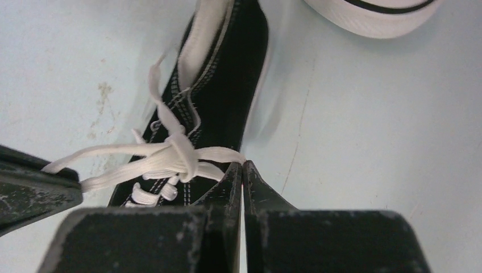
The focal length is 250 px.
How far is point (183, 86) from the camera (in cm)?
15.1
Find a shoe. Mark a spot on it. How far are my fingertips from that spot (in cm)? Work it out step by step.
Where the fingertips would meet: at (241, 166), depth ≈ 14.9 cm
Shoe: at (193, 133), depth ≈ 15.0 cm
Ahead = object depth - fingertip depth = 15.0 - 14.9 = 0.1 cm
Right of the fingertips ≈ -3.0 cm
Down from the fingertips ≈ -2.0 cm
Distance = √(ahead² + right² + down²) = √(0.1² + (-3.0)² + (-2.0)²) = 3.6 cm
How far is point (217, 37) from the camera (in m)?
0.150
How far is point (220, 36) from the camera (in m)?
0.148
